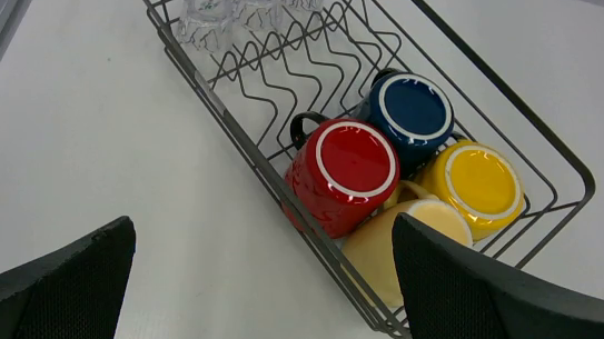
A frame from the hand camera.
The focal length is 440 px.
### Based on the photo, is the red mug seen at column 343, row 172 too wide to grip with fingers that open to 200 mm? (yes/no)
no

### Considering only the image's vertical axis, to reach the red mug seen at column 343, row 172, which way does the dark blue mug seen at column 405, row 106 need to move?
down

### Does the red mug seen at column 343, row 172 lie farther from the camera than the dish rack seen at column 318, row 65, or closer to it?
closer

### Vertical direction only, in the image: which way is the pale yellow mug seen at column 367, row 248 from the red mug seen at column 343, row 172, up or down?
down

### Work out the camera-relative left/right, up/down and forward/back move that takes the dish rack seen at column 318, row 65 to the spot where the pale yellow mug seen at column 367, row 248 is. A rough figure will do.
21 mm right / 191 mm down / 159 mm back

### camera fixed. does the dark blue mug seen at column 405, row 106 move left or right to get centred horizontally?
left

